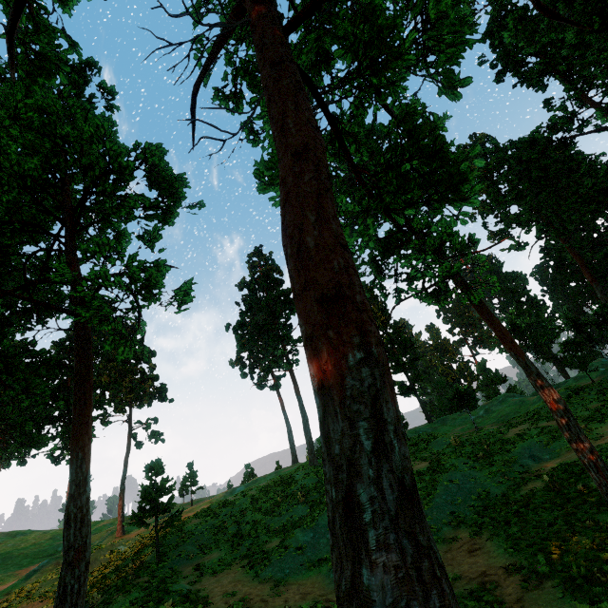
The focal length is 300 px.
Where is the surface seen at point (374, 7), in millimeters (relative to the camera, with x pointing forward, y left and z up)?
(4051, -943, 3956)

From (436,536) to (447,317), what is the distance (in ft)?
183

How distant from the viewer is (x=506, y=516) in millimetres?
13695

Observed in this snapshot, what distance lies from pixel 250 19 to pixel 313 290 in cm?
391

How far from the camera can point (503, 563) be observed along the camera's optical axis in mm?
11039

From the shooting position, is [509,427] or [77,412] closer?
[77,412]

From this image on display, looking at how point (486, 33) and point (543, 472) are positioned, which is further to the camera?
point (486, 33)

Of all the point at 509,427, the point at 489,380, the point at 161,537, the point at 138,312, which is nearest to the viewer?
the point at 138,312

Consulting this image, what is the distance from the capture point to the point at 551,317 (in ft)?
197

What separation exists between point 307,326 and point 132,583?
78.0 ft

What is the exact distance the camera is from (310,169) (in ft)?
7.70

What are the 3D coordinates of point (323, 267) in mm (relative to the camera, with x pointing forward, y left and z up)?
(1863, -119, 224)

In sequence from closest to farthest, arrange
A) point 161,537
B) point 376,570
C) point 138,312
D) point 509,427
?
point 376,570
point 138,312
point 161,537
point 509,427

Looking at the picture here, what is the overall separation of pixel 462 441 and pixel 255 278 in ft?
101

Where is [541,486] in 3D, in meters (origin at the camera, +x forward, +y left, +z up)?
(14.79, -11.58, -8.90)

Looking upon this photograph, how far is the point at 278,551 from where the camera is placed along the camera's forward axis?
54.4ft

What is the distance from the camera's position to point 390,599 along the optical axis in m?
1.10

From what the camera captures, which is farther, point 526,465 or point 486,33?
point 486,33

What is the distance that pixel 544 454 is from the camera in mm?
18438

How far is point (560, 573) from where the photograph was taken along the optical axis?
9.35 m

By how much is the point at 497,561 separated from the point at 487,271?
6569 centimetres

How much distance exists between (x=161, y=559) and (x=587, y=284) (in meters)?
65.2

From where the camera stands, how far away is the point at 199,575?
1772cm
